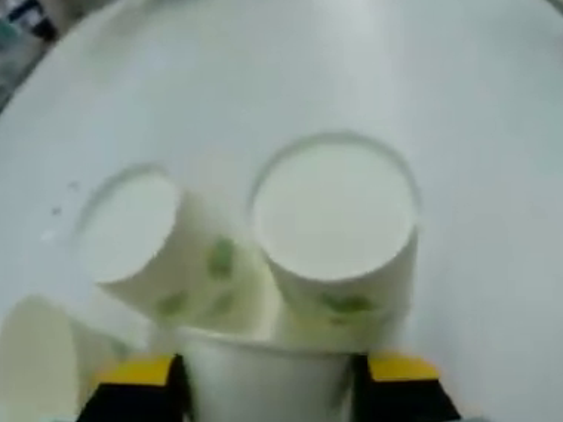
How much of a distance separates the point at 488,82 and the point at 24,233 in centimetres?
48.2

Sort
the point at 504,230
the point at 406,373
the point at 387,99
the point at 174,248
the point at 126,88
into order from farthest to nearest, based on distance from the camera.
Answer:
the point at 126,88
the point at 387,99
the point at 504,230
the point at 174,248
the point at 406,373

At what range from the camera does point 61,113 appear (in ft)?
1.272

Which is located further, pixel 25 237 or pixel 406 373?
pixel 25 237

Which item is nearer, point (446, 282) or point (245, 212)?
point (446, 282)

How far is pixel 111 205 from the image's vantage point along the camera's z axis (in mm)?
121

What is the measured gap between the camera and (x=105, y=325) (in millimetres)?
184

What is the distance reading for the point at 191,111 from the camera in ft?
0.899

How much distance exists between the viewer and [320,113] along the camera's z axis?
23.0 cm

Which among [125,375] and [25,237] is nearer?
[125,375]

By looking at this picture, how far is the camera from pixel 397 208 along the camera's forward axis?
0.288 feet

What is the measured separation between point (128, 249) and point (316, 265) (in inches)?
2.65

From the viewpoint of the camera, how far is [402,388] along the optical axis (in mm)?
78

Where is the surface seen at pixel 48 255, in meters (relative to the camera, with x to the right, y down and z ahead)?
(-0.217, 0.040, 0.234)

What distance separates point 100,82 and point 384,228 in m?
0.475

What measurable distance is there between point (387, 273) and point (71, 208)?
0.289 m

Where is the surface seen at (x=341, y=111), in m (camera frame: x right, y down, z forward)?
(0.046, -0.074, 0.226)

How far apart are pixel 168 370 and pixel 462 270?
149mm

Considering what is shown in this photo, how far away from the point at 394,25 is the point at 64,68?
0.658 metres

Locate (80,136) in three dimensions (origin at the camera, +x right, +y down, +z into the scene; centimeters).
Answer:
(-24.2, -9.3, 32.1)

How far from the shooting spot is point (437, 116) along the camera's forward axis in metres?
0.203

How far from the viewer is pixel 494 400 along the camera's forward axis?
11.0cm

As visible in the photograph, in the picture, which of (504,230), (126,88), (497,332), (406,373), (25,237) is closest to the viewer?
(406,373)
